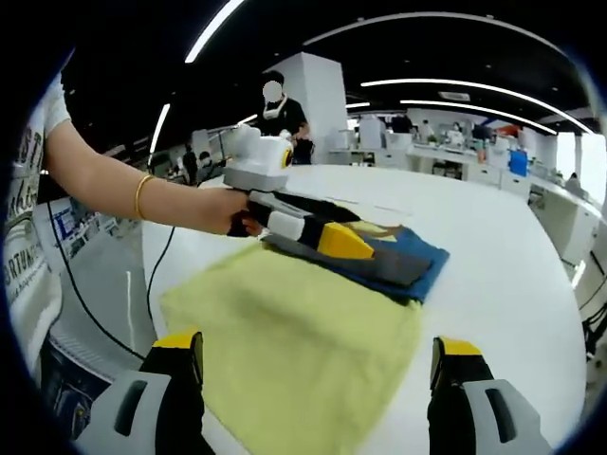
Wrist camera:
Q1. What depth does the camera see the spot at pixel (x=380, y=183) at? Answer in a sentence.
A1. The range from the camera to the spot at pixel (x=380, y=183) is 72.8 cm.

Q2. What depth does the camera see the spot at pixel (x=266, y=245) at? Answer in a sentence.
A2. The range from the camera to the spot at pixel (x=266, y=245) is 40.0 cm.

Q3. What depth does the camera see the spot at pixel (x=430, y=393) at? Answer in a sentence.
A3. The range from the camera to the spot at pixel (x=430, y=393) is 12.4 cm.

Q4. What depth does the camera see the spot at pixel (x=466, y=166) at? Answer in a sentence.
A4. The range from the camera to the spot at pixel (x=466, y=166) is 159.3 cm.

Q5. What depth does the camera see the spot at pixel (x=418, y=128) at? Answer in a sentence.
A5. The range from the camera to the spot at pixel (x=418, y=128) is 440.4 cm.

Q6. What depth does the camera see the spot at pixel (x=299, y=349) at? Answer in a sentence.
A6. The range from the camera to the spot at pixel (x=299, y=349) is 19.7 cm.

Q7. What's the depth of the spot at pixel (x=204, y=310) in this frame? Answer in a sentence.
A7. The spot at pixel (x=204, y=310) appears at a camera distance of 26.0 cm.

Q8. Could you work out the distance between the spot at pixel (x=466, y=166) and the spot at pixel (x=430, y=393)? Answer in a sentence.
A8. The real-world distance between the spot at pixel (x=466, y=166) and the spot at pixel (x=430, y=393) is approximately 234.0 cm.

